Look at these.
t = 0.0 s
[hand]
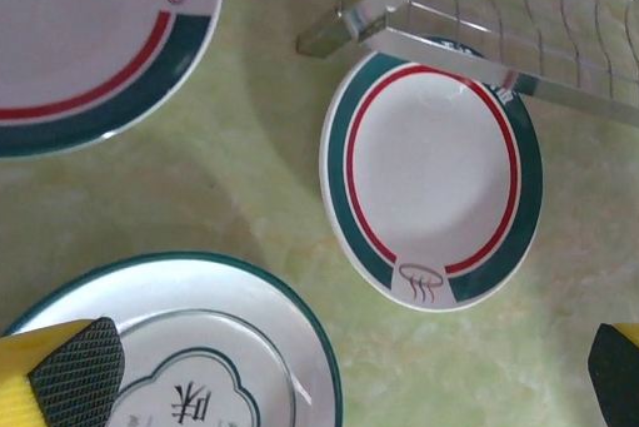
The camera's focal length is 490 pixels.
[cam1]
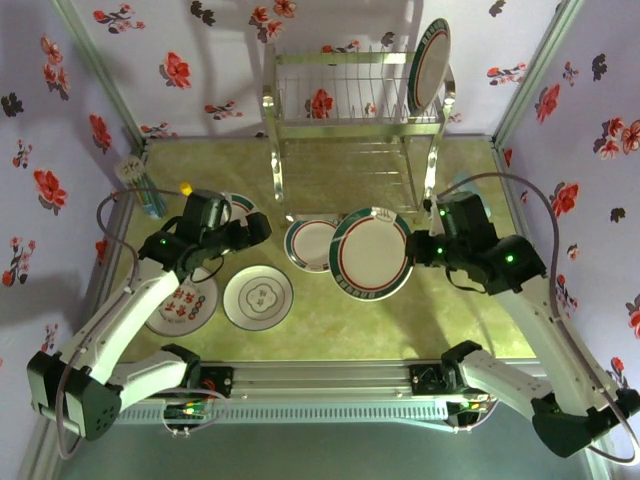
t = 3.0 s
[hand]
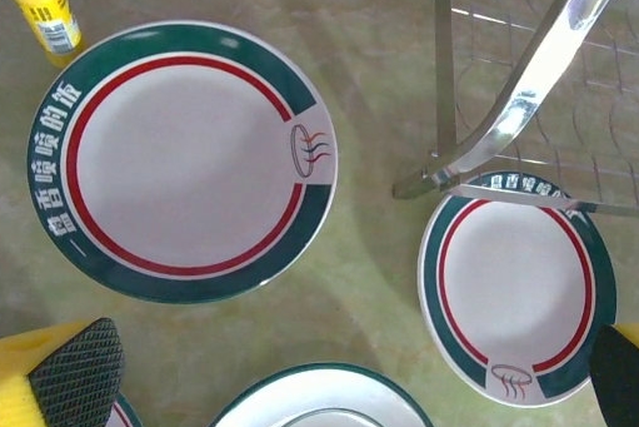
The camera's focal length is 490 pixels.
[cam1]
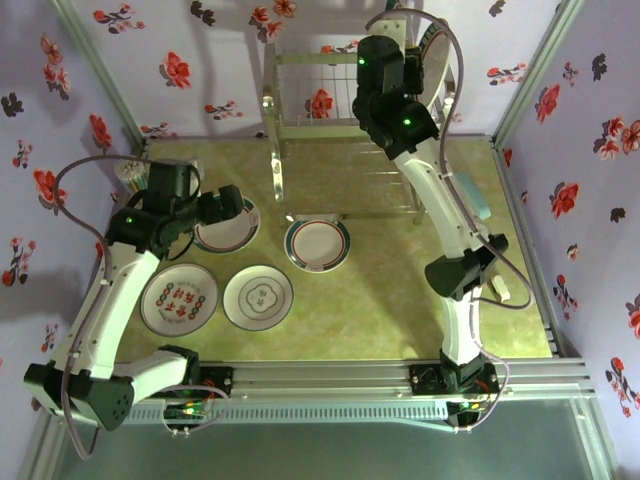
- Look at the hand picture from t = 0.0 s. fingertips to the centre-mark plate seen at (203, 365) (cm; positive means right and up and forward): (-7.9, -14.1, 9.9)
